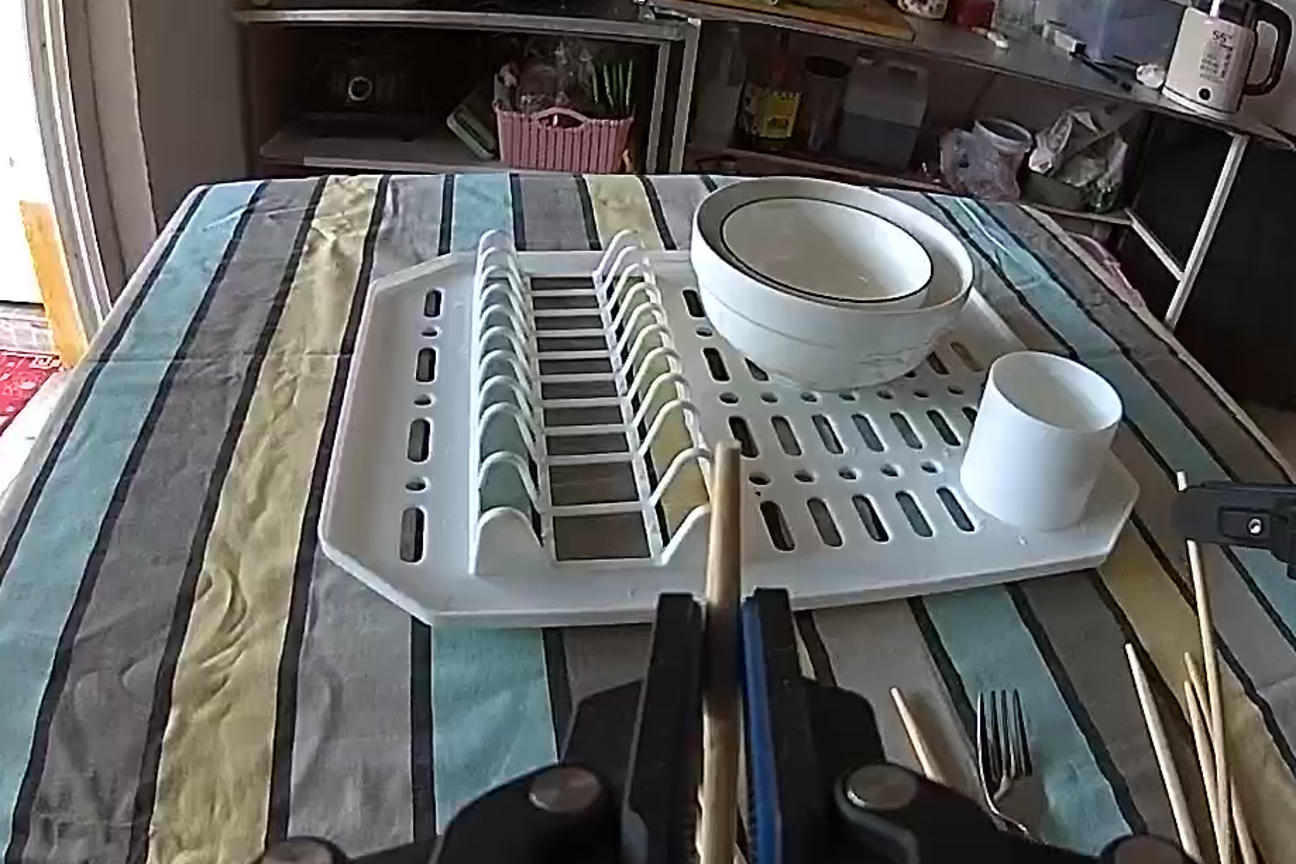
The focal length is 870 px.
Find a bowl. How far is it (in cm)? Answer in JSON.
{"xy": [835, 247], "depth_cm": 50.0}
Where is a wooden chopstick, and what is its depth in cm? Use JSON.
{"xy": [725, 553], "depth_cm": 13.9}
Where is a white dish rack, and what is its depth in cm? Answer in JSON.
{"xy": [529, 470], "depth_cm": 35.4}
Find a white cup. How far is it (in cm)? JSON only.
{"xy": [1023, 489], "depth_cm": 38.6}
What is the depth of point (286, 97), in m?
1.352
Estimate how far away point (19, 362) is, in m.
1.351
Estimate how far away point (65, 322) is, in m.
1.126
